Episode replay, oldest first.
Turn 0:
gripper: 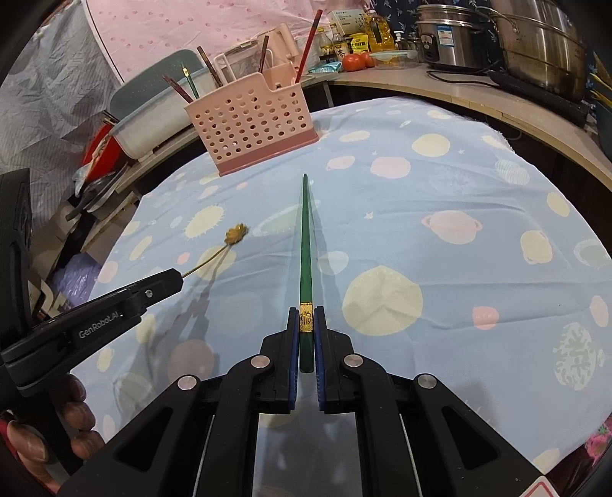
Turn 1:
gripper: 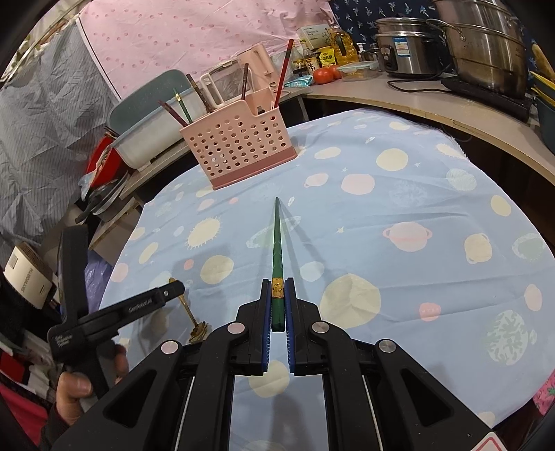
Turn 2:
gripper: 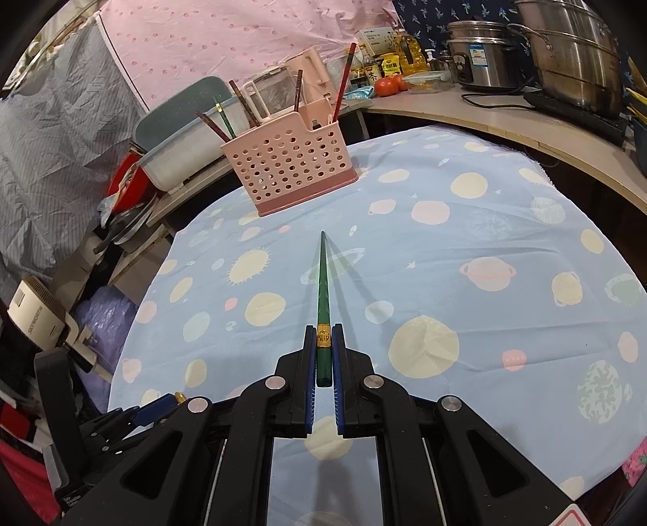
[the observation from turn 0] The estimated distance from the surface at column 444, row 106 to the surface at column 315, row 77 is 44.1 cm.
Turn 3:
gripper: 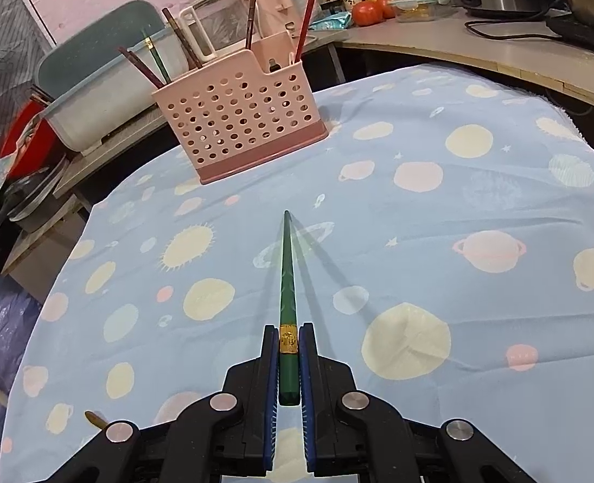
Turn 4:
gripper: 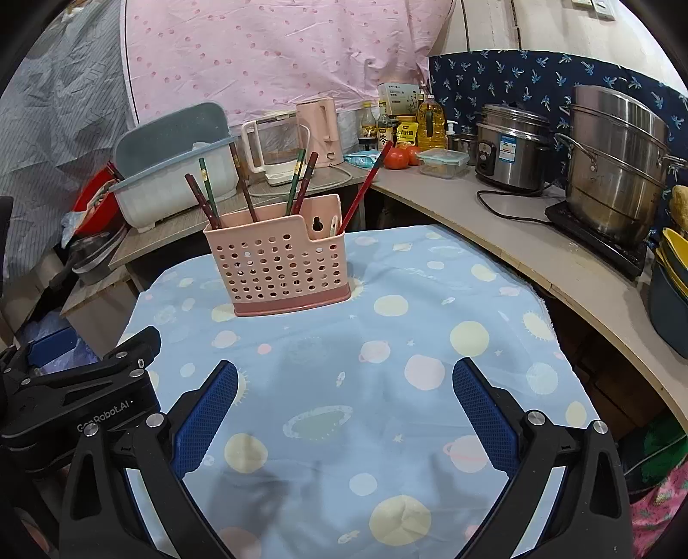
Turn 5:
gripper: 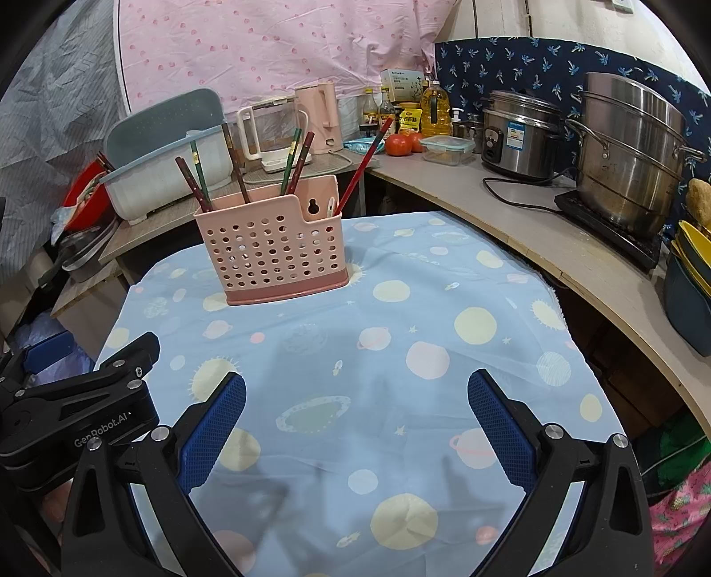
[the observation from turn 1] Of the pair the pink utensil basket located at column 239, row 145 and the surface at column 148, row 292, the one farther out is the pink utensil basket located at column 239, row 145.
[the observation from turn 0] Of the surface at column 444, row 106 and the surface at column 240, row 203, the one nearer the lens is the surface at column 240, row 203.
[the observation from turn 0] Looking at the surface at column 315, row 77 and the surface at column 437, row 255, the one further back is the surface at column 315, row 77.
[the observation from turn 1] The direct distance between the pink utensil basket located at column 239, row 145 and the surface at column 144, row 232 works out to 29.2 cm.
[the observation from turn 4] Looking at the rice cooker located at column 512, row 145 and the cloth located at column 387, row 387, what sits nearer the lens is the cloth.
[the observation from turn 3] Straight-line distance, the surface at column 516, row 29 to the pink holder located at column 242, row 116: 60.9 cm.
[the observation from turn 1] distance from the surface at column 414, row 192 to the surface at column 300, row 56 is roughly 112.4 cm
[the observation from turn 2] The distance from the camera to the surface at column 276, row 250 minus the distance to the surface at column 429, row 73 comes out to -28.5 cm.
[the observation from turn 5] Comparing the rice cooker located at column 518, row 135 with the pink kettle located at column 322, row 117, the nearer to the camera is the rice cooker.
